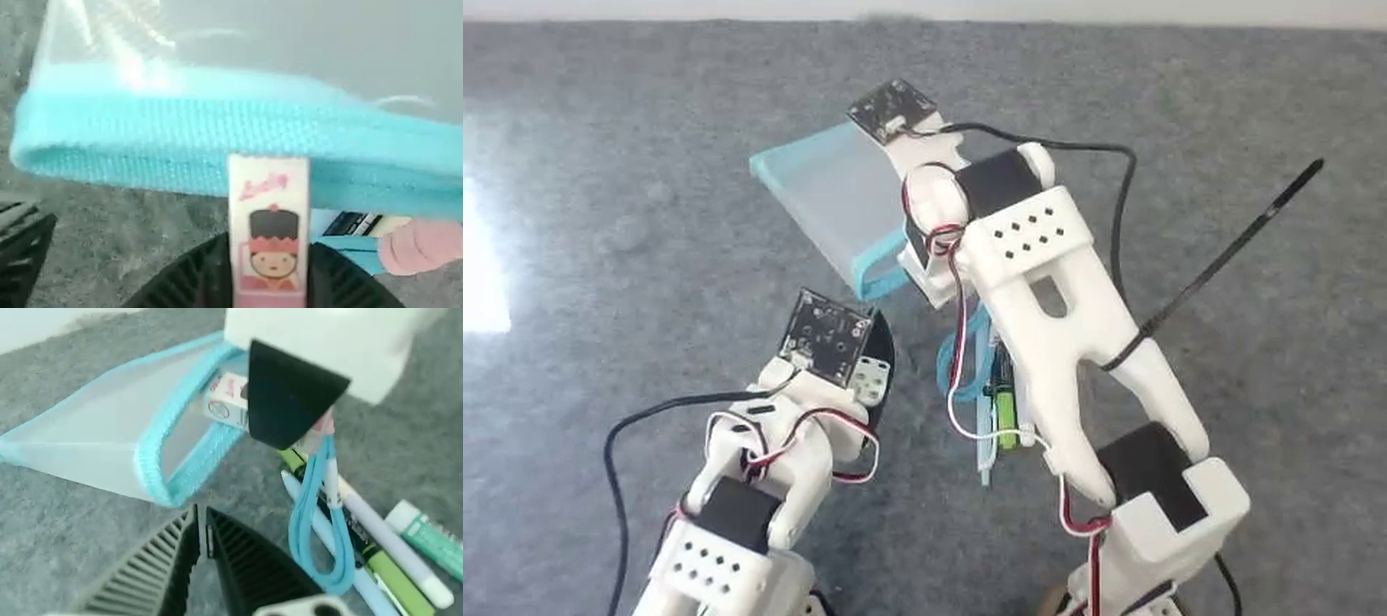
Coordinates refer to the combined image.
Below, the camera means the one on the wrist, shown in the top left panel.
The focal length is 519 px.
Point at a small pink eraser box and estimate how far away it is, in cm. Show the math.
Position in the image: (268, 201)
Edge pixels: (230, 258), (306, 258)
Size in pixels = 306 - 230 = 76 px
Physical size ≈ 1.7 cm
Depth = focal length × physical size / size in pixels = 519 × 1.7 / 76 = 11.6 cm
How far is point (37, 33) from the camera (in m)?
0.199
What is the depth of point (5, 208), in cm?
11.2
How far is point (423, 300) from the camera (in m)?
0.230
